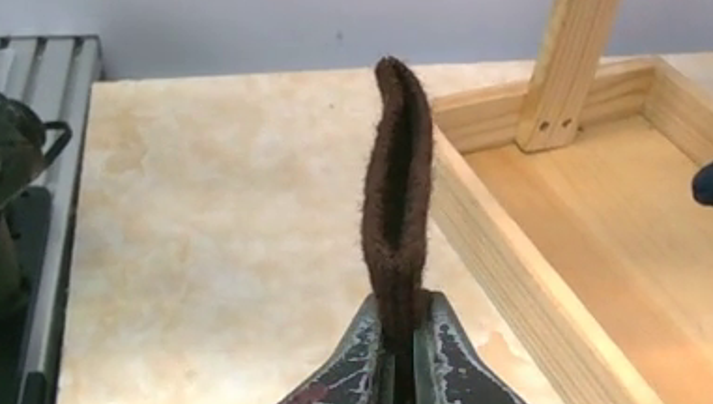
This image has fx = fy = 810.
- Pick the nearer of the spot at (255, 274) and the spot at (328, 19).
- The spot at (255, 274).
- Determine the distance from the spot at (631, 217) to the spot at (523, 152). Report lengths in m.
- 0.098 metres.
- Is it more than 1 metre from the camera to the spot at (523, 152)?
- No.
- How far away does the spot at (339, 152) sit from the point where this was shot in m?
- 0.615 metres.
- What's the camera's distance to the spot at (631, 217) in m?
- 0.563 metres.
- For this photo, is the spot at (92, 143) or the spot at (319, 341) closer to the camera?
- The spot at (319, 341).
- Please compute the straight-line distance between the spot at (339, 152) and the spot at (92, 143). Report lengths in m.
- 0.181 metres.
